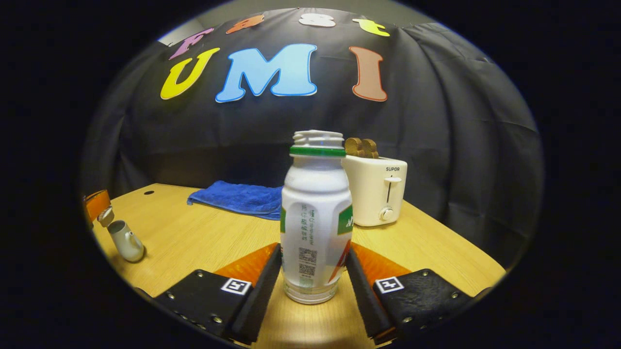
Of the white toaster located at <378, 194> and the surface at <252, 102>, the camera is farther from the surface at <252, 102>.
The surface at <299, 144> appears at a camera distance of 9.7 centimetres.
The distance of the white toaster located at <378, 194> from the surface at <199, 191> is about 50.4 centimetres.
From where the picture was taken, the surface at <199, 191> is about 39.9 centimetres away.
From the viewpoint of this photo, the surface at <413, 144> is 48.9 centimetres away.
